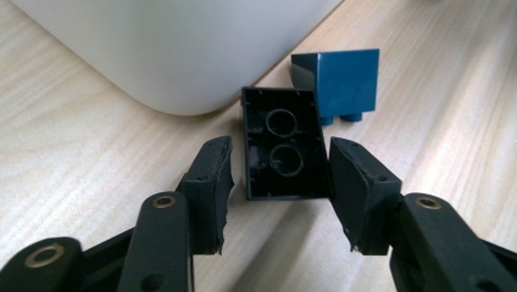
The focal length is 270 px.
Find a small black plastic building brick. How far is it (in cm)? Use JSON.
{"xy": [288, 175], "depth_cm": 8.5}
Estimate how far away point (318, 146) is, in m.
0.092
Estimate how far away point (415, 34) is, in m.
0.175
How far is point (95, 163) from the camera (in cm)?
11.2
